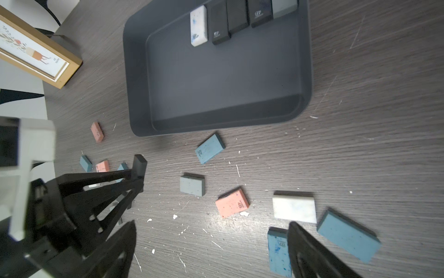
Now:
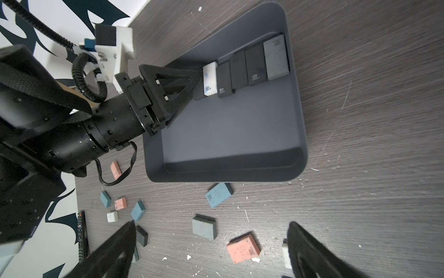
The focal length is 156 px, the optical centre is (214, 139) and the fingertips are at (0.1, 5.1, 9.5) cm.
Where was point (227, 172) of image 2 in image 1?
[220, 125]
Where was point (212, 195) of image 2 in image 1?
[202, 150]
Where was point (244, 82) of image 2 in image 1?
[243, 21]
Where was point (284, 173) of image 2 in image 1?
[282, 119]
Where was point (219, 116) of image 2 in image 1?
[212, 65]
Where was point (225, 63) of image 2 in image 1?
[219, 3]
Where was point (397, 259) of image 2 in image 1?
[386, 201]
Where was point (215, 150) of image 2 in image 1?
[208, 102]
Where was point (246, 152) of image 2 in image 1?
[242, 102]
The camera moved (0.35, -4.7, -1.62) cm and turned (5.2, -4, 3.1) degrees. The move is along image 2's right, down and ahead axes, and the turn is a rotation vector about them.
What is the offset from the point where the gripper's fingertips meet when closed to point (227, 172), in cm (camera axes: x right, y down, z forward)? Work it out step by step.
Match in image 1: (220, 125)
Lens distortion: small, but non-square pixels can throw off triangulation
Estimated depth ≈ 24.4 cm
Right of the camera ≈ 2.0 cm
Down from the camera ≈ 4.8 cm
Offset = (right, down, depth) - fingertips = (2.0, 4.8, 24.4) - (0.1, 5.1, 9.5) = (1.9, -0.3, 14.9) cm
Would the fingertips close on that exact spot? no
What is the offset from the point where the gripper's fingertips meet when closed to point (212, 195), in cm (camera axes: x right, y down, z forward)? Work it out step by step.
Match in image 1: (202, 150)
Lens distortion: small, but non-square pixels can throw off triangulation
Estimated depth ≈ 25.5 cm
Right of the camera ≈ -0.4 cm
Down from the camera ≈ 8.5 cm
Offset = (right, down, depth) - fingertips = (-0.4, 8.5, 25.5) - (0.1, 5.1, 9.5) = (-0.5, 3.4, 16.0) cm
Would the fingertips close on that exact spot? no
